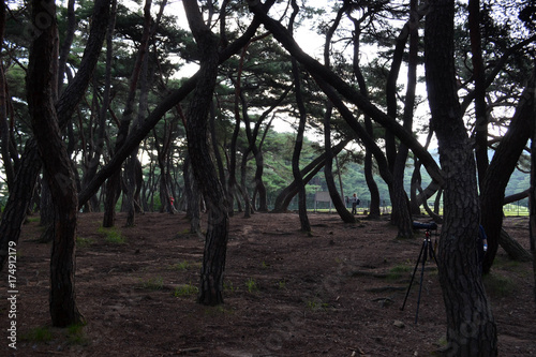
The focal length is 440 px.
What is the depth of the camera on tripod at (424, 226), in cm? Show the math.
Edge pixels: (412, 225), (437, 226)
Physical span ≈ 29.6 cm
Span in the image = √((437 − 412)² + (226 − 225)²) = 25 px
Distance = focal length × physical span / span in the image = 440 × 29.6 / 25 = 521.0 cm
